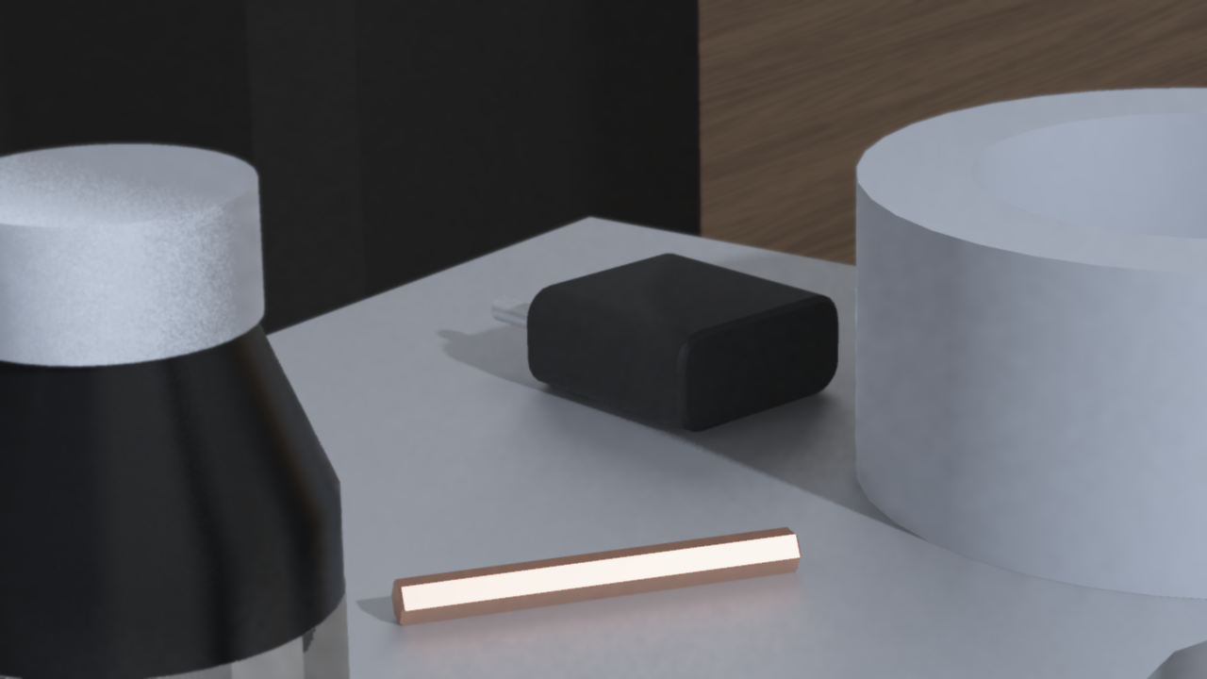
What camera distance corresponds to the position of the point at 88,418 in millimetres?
311

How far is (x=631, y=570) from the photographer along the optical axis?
49.0 cm

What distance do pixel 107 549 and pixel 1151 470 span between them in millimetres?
212

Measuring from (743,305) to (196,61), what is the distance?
7.111 feet

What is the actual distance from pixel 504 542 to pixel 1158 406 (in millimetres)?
100

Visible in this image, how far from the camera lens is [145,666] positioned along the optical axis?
1.025 feet

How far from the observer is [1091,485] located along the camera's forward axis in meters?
0.487

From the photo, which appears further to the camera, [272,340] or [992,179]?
[272,340]

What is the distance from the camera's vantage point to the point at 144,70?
2.653 meters

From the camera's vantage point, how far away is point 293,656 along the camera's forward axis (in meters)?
0.321

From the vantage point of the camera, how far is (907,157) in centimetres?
53.6

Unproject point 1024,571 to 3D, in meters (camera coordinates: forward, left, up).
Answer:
(0.497, -0.061, -0.034)

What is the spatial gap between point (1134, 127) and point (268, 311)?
128.7 cm

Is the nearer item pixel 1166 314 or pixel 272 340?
pixel 1166 314

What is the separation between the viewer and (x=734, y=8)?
4571mm

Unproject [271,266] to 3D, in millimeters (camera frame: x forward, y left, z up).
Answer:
(1810, 175, 39)

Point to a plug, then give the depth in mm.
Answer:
(679,339), 554 mm

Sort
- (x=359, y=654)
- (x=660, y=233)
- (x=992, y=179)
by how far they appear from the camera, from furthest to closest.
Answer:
(x=660, y=233) → (x=992, y=179) → (x=359, y=654)
